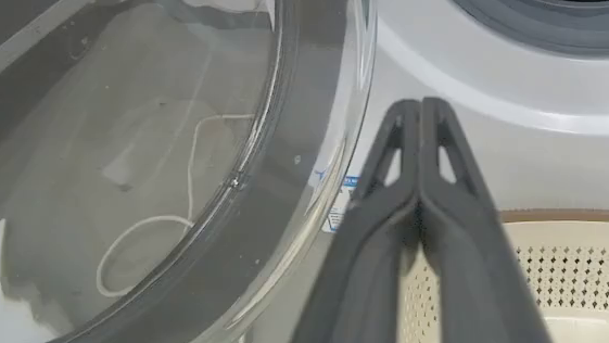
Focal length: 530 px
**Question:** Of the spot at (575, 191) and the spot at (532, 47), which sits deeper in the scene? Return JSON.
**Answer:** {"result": "spot at (575, 191)"}

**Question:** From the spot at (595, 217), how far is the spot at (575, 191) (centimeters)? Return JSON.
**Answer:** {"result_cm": 3.6}

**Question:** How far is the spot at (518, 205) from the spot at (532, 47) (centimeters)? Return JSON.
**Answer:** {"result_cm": 19.8}

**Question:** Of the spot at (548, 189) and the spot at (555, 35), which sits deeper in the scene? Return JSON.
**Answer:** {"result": "spot at (548, 189)"}

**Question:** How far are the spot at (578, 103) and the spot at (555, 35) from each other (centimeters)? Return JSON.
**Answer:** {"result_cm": 7.9}

